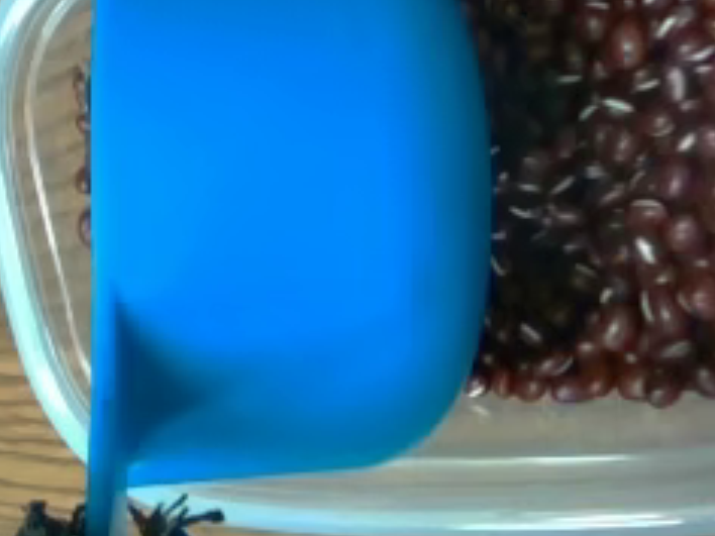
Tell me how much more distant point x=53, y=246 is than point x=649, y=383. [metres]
That's about 0.029 m.
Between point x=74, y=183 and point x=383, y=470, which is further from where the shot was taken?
Probably point x=74, y=183.
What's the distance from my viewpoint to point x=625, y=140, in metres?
It's roughly 0.167 m from the lens.
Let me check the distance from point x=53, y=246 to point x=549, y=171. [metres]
It's about 0.097 m.
